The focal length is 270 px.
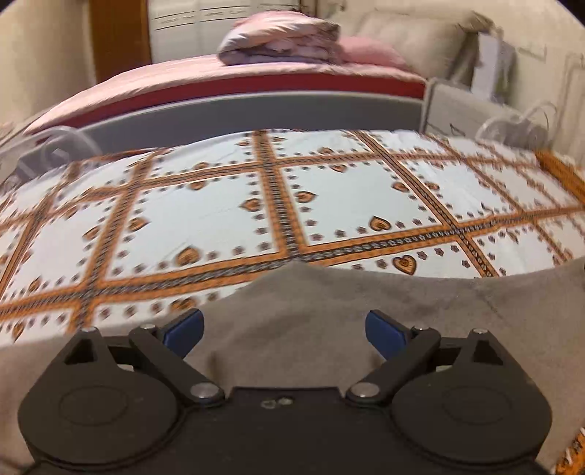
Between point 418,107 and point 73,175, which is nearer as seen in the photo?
point 73,175

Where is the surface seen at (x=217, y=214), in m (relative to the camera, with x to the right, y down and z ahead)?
(-0.076, -0.037, 0.293)

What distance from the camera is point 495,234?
27.9 centimetres

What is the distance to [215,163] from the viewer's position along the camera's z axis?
38.6cm

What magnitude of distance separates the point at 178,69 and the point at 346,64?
0.80 metres

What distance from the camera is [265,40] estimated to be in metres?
0.90

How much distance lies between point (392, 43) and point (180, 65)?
1.22 m

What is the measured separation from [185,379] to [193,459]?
0.089ft

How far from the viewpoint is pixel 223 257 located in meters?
0.24

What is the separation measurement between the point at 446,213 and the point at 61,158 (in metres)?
0.73

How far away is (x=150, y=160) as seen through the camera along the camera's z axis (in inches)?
15.85

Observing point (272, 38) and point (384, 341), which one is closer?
point (384, 341)

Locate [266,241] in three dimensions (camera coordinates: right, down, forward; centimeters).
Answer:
(-1.9, -0.6, 26.2)

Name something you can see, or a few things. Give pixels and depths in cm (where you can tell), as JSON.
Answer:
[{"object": "white metal rail", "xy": [519, 124]}, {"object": "pink quilt", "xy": [282, 37], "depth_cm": 89.6}, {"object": "grey-brown pants", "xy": [329, 311], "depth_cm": 17.5}]

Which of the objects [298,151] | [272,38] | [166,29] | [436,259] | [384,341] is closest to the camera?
[384,341]

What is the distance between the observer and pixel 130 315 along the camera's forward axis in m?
0.19

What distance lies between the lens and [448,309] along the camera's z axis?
0.19 meters

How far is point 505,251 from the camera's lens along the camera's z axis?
0.26 m
